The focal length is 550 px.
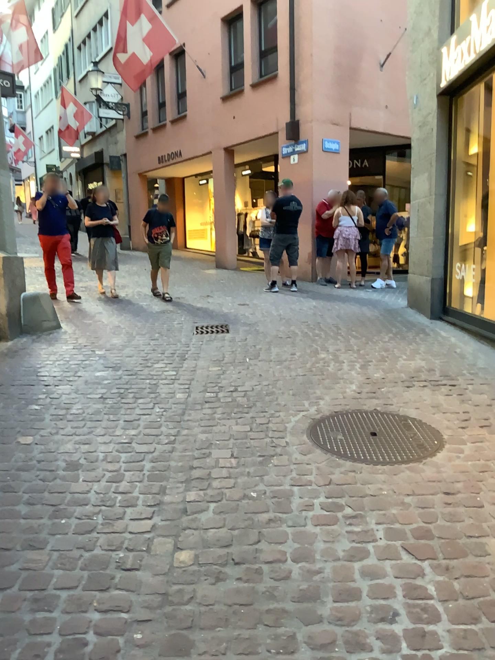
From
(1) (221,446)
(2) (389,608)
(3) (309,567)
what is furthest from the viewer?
(1) (221,446)

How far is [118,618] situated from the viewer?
168 centimetres

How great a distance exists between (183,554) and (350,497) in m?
0.75

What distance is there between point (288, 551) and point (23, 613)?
0.89 metres

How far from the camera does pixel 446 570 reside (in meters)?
1.83

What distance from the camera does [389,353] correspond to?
4496 mm

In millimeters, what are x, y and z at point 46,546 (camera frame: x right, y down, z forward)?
(-744, 833, 2039)

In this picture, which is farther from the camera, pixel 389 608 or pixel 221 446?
pixel 221 446

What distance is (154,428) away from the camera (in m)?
3.12

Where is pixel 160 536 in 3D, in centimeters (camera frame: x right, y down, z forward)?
(-33, 82, 209)

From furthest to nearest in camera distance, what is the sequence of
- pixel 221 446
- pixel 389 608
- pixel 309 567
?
pixel 221 446 > pixel 309 567 > pixel 389 608

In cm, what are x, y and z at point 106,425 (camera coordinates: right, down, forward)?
(-81, 59, 315)

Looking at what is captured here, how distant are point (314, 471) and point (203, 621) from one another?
1.02 meters

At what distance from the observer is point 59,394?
144 inches

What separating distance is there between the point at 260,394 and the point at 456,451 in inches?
52.5

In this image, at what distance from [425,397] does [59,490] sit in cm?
224

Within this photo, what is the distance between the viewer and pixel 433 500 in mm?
2260

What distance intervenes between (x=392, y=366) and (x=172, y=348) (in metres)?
1.87

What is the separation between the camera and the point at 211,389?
3.75m

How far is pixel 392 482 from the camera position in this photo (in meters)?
2.43

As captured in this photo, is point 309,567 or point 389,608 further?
point 309,567

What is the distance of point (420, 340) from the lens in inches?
192
